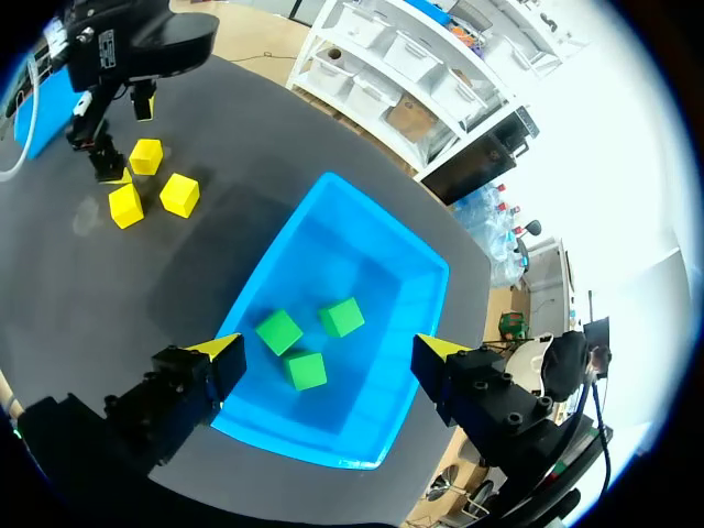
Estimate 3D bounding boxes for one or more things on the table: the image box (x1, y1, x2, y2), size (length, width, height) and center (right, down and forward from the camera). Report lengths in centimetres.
- yellow cube: [160, 173, 200, 218]; [3.6, 3.1, 3.0]; [-16.8, -6.4, 17.8] cm

